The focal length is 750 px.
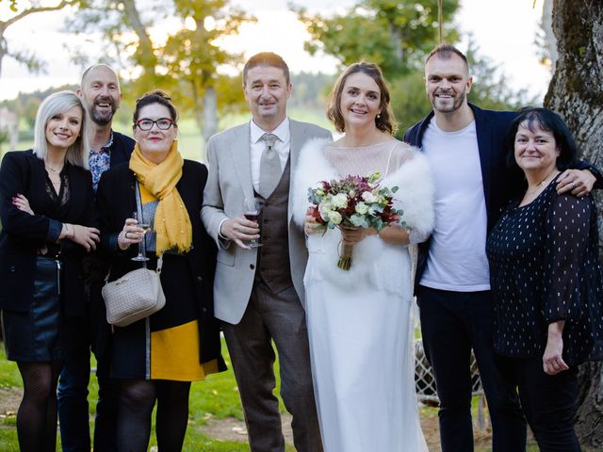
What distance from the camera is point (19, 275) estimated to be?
14.1ft

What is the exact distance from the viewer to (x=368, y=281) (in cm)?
435

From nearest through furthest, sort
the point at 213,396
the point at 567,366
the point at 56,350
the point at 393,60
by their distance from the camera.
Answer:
the point at 567,366 < the point at 56,350 < the point at 213,396 < the point at 393,60

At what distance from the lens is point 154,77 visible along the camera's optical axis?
61.5 ft

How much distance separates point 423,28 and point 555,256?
2401cm

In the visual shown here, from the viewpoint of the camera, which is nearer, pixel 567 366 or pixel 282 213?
pixel 567 366

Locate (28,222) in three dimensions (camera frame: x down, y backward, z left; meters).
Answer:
(-0.02, -4.23, 1.54)

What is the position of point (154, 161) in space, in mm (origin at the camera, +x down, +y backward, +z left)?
(-391, -4551, 893)

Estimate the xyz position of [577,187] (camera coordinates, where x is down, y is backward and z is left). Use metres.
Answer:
(-0.19, -3.72, -1.36)

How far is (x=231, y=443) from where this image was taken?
6281 mm

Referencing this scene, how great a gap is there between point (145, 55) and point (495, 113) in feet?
50.6

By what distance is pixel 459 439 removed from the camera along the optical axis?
14.5 ft

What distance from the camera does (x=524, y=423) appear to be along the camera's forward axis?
4.25 meters

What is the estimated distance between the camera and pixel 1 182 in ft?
14.4

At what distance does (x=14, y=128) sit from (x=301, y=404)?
12634 millimetres

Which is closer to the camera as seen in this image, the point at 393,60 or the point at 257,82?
the point at 257,82

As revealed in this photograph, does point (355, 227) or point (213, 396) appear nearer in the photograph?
point (355, 227)

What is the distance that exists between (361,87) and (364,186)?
0.79 metres

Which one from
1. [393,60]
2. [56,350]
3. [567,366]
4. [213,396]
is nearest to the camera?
[567,366]

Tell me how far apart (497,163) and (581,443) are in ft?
7.54

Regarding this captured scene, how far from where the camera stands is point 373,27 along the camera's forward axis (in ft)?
82.6

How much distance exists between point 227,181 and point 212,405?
12.4 ft

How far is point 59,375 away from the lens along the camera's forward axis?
488cm
